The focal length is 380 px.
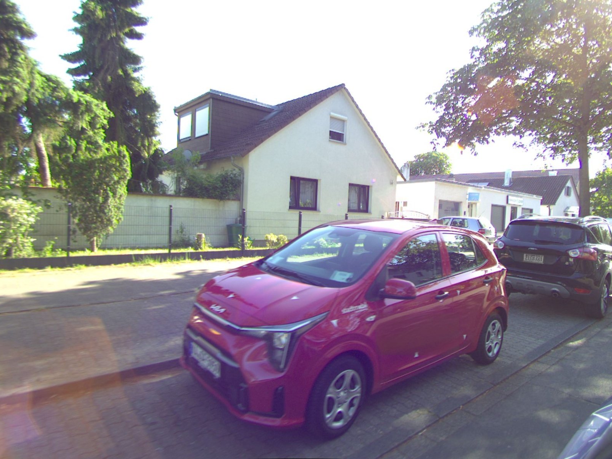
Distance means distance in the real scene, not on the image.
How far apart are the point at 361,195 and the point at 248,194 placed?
6649 mm

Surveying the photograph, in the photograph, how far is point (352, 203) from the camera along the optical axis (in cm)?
1761

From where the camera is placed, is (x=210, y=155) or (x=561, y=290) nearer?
(x=561, y=290)

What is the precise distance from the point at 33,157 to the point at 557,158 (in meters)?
22.6

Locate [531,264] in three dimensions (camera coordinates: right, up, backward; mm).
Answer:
(3935, -593, -6693)

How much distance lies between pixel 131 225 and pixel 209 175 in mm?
2923

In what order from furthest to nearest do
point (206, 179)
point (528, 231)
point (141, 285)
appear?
point (206, 179) → point (528, 231) → point (141, 285)

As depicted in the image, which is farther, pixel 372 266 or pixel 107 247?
pixel 107 247

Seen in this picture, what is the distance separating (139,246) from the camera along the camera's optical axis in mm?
11211

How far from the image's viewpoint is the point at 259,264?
3775 millimetres

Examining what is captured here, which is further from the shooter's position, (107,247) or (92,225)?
(107,247)

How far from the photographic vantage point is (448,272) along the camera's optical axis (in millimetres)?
4337

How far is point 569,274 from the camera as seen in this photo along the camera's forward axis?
6257mm

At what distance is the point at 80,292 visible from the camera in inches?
225

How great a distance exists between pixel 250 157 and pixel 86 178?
5.69 metres

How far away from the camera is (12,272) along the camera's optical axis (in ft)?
21.6

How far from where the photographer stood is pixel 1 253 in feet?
22.3

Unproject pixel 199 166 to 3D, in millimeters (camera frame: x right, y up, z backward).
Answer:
(-4284, 2421, -15082)

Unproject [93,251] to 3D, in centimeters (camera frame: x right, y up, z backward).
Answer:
(-500, -51, -886)

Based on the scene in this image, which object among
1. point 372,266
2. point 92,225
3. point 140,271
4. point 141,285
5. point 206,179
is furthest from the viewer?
point 206,179

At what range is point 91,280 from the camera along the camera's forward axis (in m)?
6.40

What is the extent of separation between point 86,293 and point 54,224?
5.48 meters

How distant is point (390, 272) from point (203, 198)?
8.91 metres
